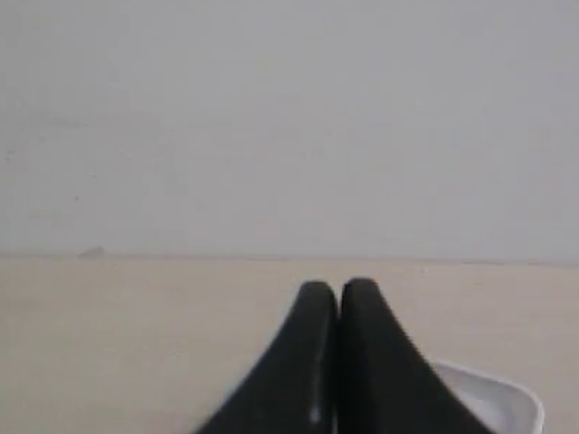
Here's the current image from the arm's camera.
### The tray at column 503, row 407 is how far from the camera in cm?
54.3 centimeters

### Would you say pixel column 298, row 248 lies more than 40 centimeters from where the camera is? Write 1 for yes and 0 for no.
1

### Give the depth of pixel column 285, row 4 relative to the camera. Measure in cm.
63.8 centimeters

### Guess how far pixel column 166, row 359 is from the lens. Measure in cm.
60.5 centimeters

